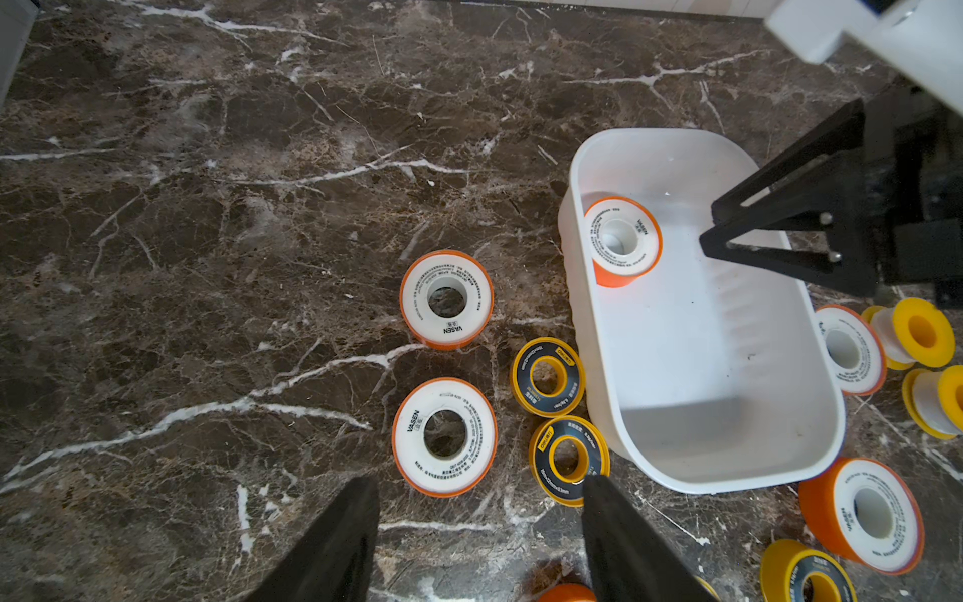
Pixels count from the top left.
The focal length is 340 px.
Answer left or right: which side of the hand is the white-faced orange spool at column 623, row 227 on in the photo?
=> right
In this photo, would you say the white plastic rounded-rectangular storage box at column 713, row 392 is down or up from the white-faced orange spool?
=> down
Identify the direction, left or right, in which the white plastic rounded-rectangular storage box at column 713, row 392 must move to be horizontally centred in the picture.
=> left
